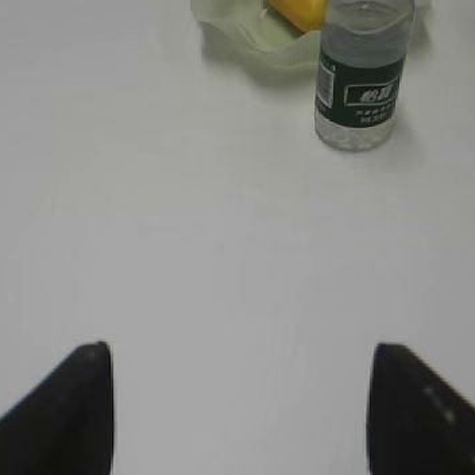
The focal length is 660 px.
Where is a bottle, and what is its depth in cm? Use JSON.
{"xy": [369, 7], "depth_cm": 41.3}
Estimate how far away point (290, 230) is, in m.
0.450
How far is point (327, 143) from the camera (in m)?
0.501
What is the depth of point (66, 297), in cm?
42.4
